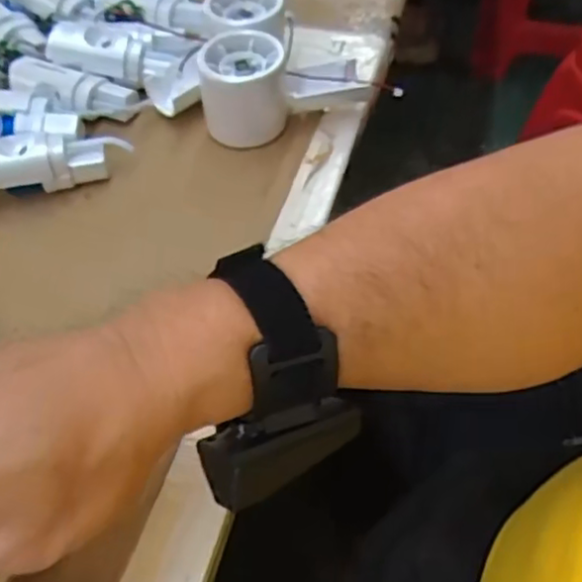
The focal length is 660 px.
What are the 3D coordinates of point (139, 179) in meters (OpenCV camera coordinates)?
(-0.104, -0.076, 0.438)

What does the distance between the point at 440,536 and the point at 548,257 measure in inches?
8.19

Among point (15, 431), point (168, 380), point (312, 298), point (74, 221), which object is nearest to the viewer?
point (15, 431)

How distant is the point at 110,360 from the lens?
0.732ft

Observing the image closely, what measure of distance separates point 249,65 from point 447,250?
9.42 inches

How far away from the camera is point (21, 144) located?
1.349 ft

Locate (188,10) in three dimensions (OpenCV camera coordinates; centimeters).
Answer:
(-8.3, -22.4, 51.7)

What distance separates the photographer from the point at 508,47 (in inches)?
59.64

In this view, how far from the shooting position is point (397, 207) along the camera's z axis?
0.27 m

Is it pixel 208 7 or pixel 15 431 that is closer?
pixel 15 431

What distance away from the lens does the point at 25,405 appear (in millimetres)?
204

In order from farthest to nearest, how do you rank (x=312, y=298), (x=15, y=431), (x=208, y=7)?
(x=208, y=7)
(x=312, y=298)
(x=15, y=431)

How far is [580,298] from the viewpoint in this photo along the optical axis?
0.27 metres

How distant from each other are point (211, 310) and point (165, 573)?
13.4 centimetres

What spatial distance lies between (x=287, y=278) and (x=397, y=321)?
1.76 inches

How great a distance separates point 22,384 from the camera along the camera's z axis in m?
0.21

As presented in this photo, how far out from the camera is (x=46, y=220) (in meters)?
0.41

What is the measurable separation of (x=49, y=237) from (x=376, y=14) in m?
0.33

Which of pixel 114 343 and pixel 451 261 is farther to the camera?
pixel 451 261

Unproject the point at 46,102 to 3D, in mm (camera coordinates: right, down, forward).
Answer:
(-173, -133, 449)

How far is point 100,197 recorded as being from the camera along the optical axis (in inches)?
16.90

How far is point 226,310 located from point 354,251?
5.5 centimetres

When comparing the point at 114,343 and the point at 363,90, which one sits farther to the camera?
the point at 363,90
